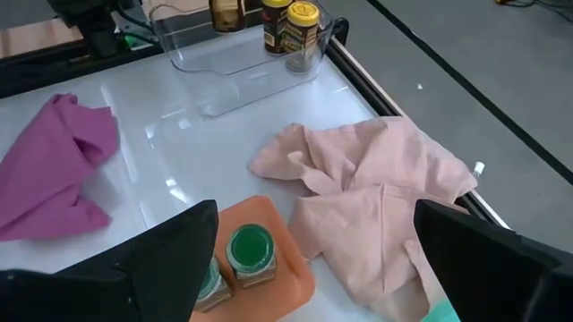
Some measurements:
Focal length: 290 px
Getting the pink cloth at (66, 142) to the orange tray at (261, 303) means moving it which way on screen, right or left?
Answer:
right
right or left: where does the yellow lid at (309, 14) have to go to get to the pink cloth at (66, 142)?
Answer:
left
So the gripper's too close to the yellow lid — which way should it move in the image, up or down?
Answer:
down
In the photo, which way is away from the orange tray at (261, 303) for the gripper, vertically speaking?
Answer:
up
